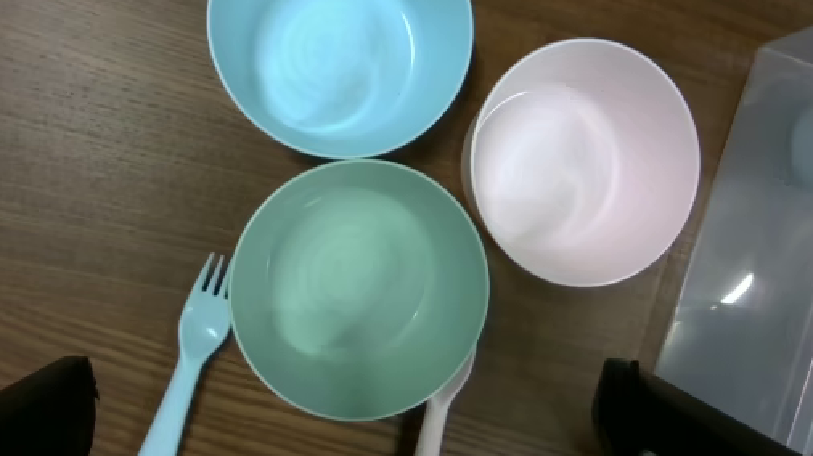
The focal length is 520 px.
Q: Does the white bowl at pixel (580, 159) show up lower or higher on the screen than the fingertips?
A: higher
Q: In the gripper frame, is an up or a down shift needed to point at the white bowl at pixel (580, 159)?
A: down
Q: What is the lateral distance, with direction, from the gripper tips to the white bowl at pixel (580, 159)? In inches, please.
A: 5.2 right
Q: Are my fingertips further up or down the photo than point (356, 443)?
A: up
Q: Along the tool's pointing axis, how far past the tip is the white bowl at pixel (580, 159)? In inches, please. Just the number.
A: 8.0
